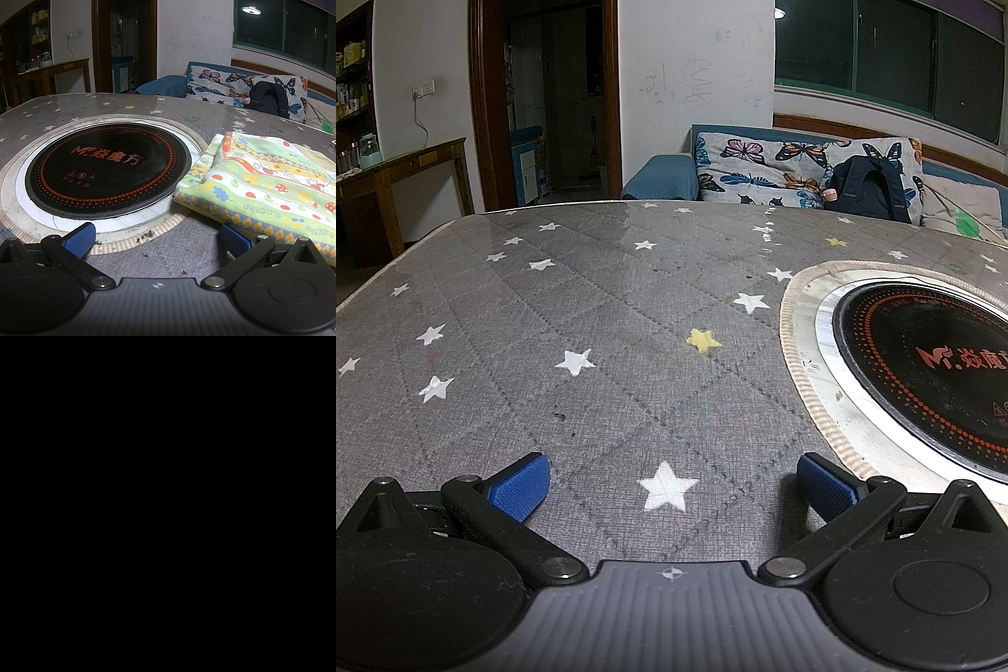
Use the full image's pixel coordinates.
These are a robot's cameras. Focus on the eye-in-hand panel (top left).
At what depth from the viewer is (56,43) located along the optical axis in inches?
69.70

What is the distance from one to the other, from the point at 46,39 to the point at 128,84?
1.55 metres

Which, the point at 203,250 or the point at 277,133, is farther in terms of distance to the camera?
the point at 277,133

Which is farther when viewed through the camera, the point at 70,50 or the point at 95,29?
the point at 70,50

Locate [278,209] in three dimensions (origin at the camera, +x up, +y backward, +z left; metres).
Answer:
(-0.028, -0.116, -0.079)

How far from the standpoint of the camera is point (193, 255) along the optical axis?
11.8 centimetres

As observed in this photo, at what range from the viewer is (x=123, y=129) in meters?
0.28

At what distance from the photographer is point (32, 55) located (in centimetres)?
192.7

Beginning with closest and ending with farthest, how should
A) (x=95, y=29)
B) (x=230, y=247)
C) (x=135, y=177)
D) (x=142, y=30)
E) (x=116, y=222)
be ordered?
(x=230, y=247), (x=116, y=222), (x=135, y=177), (x=95, y=29), (x=142, y=30)

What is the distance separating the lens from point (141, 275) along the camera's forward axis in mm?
105

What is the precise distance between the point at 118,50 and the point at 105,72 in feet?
4.44

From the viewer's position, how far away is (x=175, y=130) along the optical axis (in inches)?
11.00

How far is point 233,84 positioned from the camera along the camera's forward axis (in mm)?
1341

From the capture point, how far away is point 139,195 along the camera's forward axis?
0.533 feet

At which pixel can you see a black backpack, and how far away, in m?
[269,99], 1.070 m

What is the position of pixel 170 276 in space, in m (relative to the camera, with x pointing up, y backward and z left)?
(-0.068, -0.106, -0.002)

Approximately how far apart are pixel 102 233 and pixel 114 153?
0.377 ft

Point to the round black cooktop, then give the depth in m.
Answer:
(109, 165), 0.201 m

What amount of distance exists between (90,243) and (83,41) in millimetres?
2403
